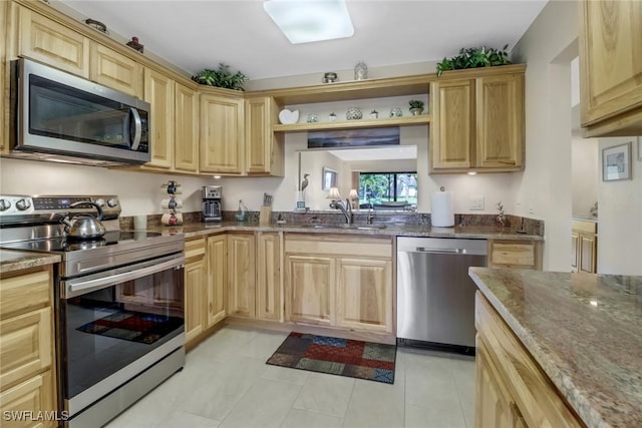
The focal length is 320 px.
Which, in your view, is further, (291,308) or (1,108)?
(291,308)

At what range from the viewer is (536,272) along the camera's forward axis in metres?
1.15

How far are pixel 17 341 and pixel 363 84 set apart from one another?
9.09ft

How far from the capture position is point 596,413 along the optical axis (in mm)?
436

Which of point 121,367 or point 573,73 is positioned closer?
point 121,367

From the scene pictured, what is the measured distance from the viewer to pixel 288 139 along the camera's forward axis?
3.32 meters

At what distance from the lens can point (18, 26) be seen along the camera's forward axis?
159cm

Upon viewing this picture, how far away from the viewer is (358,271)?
255 cm

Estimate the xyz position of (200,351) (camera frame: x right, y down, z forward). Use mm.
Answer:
(-926, 1053, 2418)

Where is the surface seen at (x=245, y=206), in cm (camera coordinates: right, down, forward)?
(-83, -8, 347)

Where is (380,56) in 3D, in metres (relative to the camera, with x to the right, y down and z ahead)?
(0.53, -1.41, 2.83)

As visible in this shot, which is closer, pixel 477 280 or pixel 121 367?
pixel 477 280

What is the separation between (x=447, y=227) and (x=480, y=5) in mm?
1638

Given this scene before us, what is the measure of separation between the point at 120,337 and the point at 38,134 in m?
1.13

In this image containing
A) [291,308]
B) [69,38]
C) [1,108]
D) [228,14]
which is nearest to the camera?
[1,108]

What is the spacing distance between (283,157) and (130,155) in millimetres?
1512

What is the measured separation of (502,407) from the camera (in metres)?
0.88

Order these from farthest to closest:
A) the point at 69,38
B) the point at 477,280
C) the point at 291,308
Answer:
the point at 291,308
the point at 69,38
the point at 477,280

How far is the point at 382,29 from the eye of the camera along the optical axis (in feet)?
7.81

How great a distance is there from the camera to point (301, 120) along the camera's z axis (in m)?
3.28

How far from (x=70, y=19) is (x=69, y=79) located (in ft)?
1.24

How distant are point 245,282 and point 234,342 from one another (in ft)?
1.65

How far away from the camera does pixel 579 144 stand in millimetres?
4648
